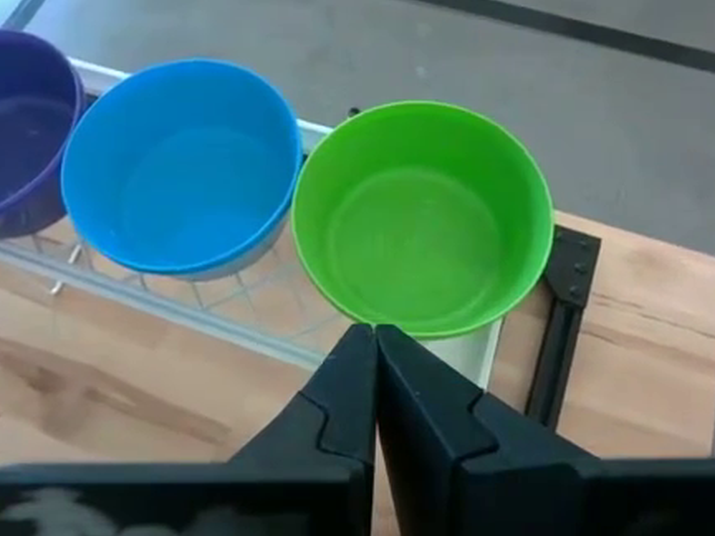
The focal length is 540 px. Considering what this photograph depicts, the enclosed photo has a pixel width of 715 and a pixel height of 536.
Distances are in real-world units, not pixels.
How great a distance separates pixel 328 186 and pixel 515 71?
1.451 metres

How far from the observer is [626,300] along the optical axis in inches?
17.12

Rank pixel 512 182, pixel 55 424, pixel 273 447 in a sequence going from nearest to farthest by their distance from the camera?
pixel 273 447
pixel 512 182
pixel 55 424

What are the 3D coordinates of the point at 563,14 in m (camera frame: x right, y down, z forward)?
(0.614, -0.759, 1.621)

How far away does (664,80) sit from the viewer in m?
1.535

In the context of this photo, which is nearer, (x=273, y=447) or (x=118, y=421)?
(x=273, y=447)

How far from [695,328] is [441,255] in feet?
0.897

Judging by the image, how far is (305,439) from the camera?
6.3cm

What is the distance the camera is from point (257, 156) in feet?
0.959

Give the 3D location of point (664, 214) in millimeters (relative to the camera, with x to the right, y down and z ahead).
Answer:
(774, -136, 1386)

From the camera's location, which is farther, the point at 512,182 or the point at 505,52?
the point at 505,52

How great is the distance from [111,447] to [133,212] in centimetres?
21.2

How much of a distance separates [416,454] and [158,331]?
396 mm

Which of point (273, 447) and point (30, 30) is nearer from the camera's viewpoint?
point (273, 447)

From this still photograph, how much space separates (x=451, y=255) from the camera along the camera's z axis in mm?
276

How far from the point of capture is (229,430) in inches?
15.95

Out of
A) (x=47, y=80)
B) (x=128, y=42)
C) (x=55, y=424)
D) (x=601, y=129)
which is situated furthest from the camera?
(x=128, y=42)

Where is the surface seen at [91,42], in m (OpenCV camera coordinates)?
(-0.819, -0.696, 1.615)

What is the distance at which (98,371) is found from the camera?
42.2 cm

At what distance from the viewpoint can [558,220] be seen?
0.459 meters

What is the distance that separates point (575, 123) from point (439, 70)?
402 millimetres

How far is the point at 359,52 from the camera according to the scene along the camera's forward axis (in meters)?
1.578

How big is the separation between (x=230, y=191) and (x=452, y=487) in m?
0.252
